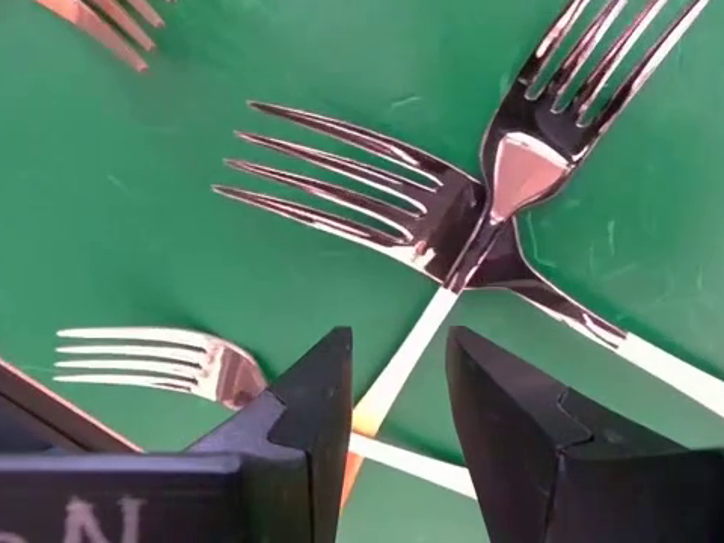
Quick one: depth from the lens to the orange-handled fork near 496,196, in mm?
107

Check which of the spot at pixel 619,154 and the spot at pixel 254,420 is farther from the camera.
spot at pixel 619,154

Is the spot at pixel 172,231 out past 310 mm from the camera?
No

